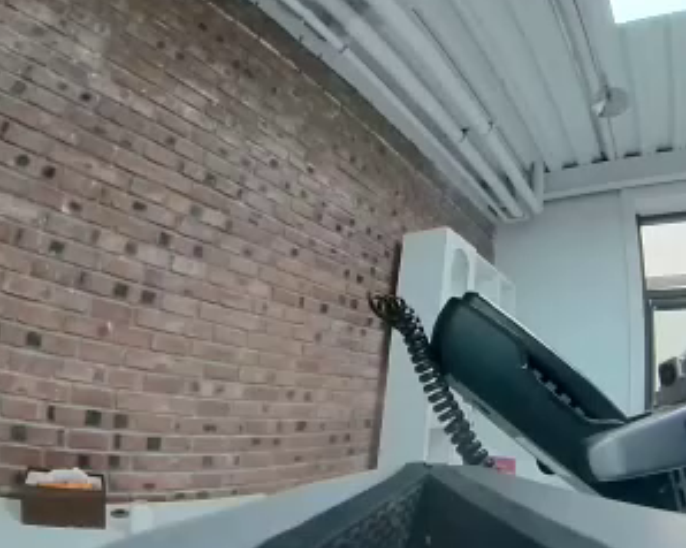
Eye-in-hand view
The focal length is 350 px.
Prompt: If I'm looking through this camera, how far away is the handset at (528, 378)? (Unit: feet)
Response: 0.6 feet.

Prompt: What's the z-distance of the spot at (235, 226) from the camera? (Unit: feet)
Response: 4.0 feet.

Prompt: So how far is the handset at (528, 378) from the spot at (394, 339)? (Unit: feet)
Response: 4.8 feet.

Prompt: Give me the depth of the spot at (351, 259). (Unit: feet)
Response: 5.2 feet.

Prompt: How far away does the spot at (606, 447) sit from the point where this was shot? (Unit: feet)
Response: 0.4 feet.

Prompt: Estimate depth: the spot at (555, 325). (Unit: feet)
Response: 7.0 feet.

